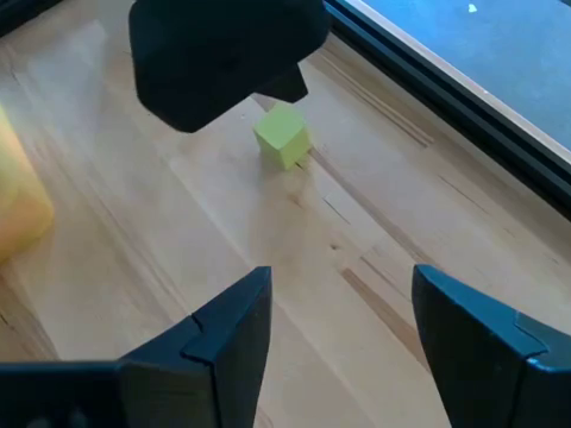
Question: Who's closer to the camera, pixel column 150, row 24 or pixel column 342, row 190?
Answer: pixel column 150, row 24

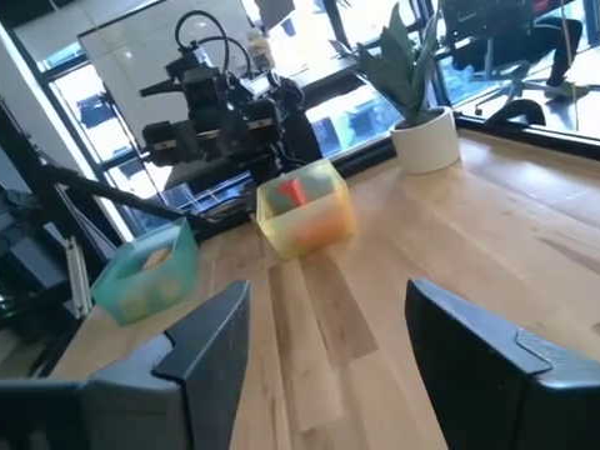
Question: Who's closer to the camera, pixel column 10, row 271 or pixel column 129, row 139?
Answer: pixel column 10, row 271

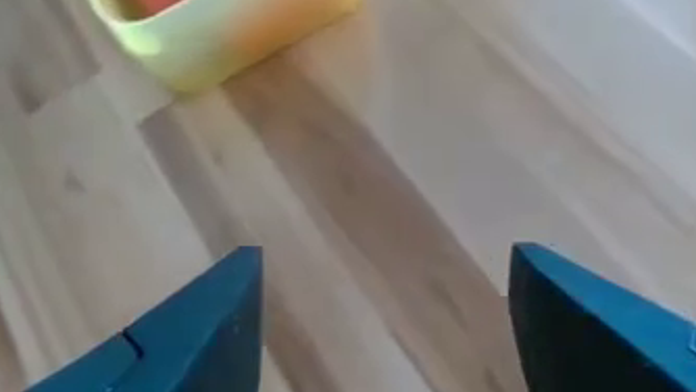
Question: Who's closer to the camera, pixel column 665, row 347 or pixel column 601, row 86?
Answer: pixel column 665, row 347

